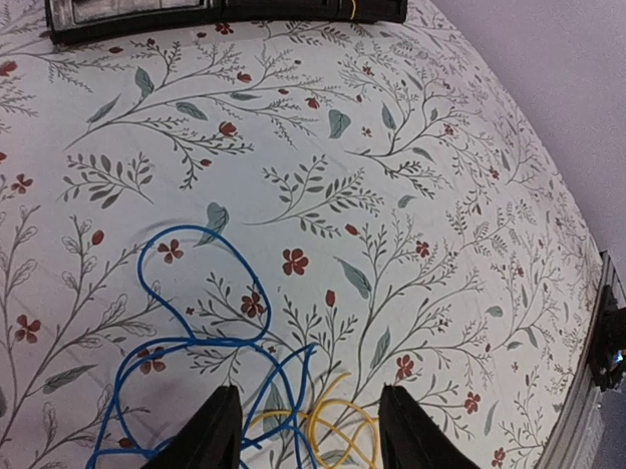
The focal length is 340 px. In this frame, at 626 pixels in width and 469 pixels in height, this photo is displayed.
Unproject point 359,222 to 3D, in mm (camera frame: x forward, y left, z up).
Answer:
(225, -31, 8)

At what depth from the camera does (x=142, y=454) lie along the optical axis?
0.119 metres

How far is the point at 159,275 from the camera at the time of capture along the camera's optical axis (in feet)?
0.508

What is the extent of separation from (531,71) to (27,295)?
72.9 centimetres

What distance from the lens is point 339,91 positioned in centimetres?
27.0

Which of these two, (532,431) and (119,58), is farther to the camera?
(532,431)

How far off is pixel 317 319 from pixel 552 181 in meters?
0.477

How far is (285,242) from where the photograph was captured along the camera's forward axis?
194 millimetres

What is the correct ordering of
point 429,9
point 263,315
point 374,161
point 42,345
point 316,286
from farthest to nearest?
point 429,9 > point 374,161 > point 316,286 > point 263,315 > point 42,345

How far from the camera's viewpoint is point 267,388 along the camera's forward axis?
0.158 m

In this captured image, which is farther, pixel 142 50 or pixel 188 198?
pixel 142 50

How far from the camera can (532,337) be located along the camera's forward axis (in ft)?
0.902

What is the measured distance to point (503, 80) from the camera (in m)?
0.536

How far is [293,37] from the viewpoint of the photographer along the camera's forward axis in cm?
27.4

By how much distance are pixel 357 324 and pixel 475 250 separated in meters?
0.145

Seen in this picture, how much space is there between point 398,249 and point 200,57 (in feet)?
0.652

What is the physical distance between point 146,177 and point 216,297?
0.246 feet

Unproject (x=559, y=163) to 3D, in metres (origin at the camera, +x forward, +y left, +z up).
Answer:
(0.518, -0.461, 0.130)

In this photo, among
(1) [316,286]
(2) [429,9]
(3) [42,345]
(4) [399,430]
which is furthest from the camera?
(2) [429,9]

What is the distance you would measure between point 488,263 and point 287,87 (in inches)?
8.89

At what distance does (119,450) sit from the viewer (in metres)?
0.115

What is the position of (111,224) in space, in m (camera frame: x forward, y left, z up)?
(0.152, 0.101, 0.004)

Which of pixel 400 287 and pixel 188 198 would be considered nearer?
pixel 188 198
